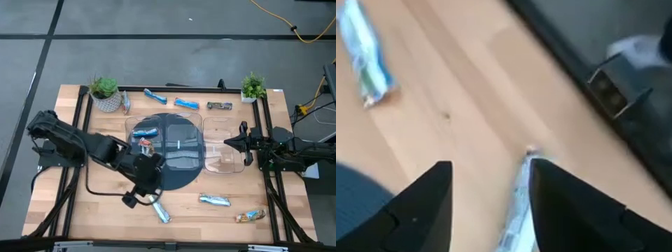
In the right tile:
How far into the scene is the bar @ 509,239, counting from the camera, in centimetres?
34.0 cm
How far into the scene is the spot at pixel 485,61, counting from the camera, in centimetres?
41.5 cm
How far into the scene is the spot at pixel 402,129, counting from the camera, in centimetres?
38.5 cm
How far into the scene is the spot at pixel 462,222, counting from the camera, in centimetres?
35.6 cm
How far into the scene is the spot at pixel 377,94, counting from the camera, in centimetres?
38.7 cm
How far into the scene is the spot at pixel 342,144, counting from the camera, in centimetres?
37.7 cm
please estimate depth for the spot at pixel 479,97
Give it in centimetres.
40.0 cm
